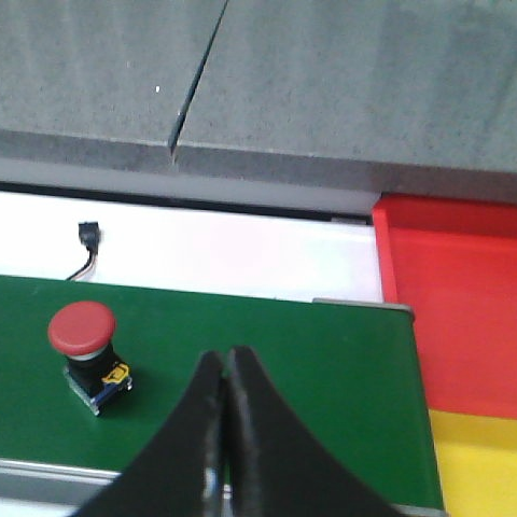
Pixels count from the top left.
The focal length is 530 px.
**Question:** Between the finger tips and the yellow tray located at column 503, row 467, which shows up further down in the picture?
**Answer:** The yellow tray located at column 503, row 467.

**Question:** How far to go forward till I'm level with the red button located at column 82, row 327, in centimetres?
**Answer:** Approx. 17.2 cm.

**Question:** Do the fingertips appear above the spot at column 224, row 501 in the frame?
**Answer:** Yes.

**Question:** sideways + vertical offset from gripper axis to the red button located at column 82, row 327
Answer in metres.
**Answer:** Left by 0.086 m, down by 0.081 m.

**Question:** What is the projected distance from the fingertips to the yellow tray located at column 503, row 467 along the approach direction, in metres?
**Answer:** Approx. 0.215 m.

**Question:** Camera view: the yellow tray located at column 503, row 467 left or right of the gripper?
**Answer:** Right.

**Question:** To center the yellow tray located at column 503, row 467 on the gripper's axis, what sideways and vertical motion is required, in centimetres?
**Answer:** Right by 20.1 cm, down by 22.0 cm.

